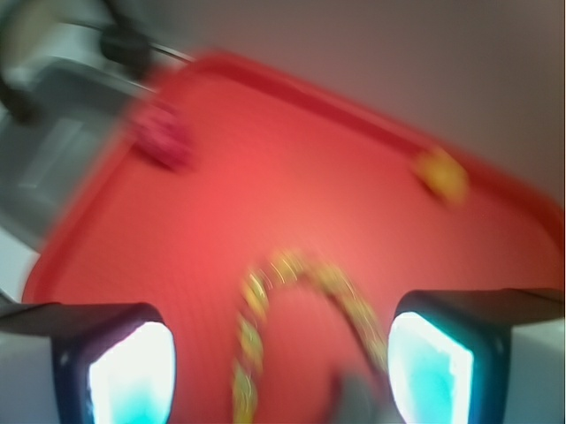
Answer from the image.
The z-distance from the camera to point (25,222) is 250 mm.
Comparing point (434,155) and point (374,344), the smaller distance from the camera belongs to point (374,344).
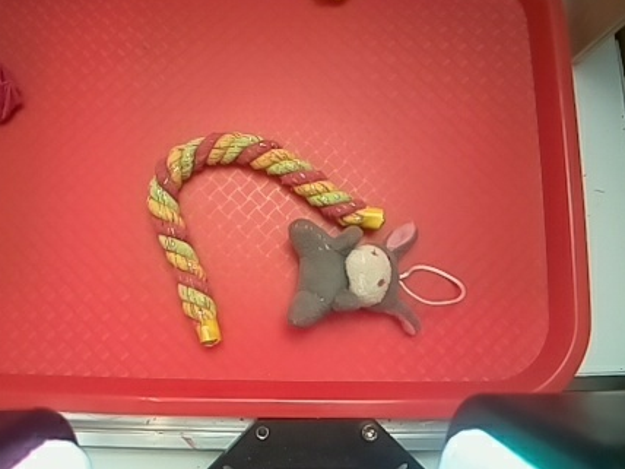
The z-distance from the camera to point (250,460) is 264 mm.
